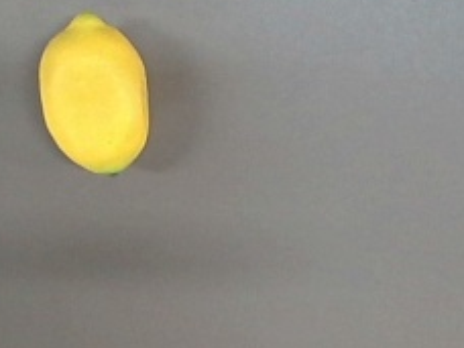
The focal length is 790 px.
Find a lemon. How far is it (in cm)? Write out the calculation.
Position in the image: (90, 68)
Endpoints: (93, 15), (93, 171)
Size in pixels = 171 - 15 = 156 px
Physical size: about 8.7 cm
Distance from the camera = focal length * physical size / size in pixels = 790 * 8.7 / 156 = 44.1 cm
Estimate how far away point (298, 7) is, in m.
0.47
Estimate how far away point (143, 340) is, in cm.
53.9
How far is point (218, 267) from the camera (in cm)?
52.5
